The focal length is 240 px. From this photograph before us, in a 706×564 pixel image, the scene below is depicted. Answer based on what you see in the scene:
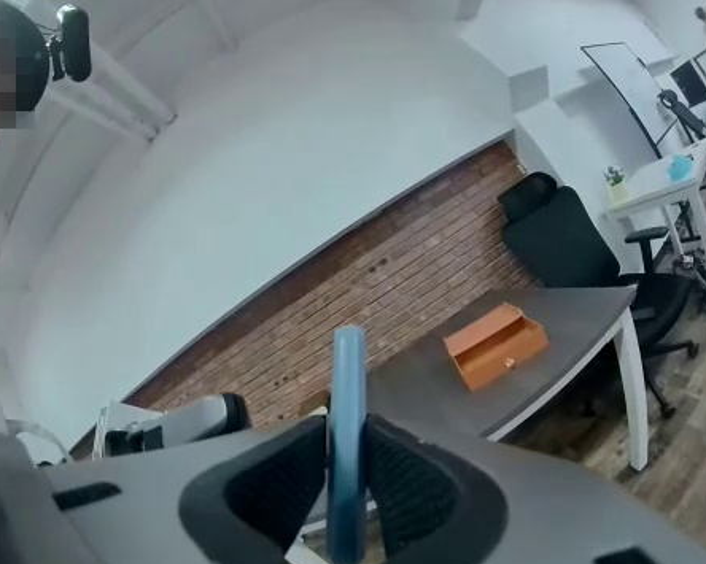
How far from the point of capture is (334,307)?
120.4 centimetres

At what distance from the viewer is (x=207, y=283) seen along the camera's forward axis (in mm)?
1092

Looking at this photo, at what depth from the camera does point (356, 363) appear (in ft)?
0.368

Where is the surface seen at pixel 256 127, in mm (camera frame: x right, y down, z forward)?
(-510, -841, 1132)

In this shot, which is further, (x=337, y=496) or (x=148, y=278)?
(x=148, y=278)

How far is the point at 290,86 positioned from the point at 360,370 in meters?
1.594

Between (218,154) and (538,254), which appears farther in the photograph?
(218,154)

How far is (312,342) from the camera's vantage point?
47.22 inches

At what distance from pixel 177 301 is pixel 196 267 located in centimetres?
21.6

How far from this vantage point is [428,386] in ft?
2.281

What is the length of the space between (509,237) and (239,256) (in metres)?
1.320

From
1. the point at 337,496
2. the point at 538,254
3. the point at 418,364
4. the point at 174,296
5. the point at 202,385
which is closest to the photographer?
the point at 337,496

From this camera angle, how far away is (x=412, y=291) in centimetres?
119.1

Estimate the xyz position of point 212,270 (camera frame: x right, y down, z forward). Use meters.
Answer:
(-0.702, -0.064, 1.095)

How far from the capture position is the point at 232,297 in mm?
1084

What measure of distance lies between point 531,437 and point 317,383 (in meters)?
1.170

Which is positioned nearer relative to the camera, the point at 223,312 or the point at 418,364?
the point at 418,364

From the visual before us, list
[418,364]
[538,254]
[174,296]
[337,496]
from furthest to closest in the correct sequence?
[174,296]
[538,254]
[418,364]
[337,496]

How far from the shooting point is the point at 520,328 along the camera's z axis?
60.0 cm

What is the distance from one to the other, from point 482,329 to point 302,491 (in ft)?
2.368

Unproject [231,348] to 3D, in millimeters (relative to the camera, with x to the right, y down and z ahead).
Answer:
(-679, 366, 1211)

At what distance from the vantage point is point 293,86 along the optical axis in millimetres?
1142

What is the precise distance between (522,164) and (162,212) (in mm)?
2080
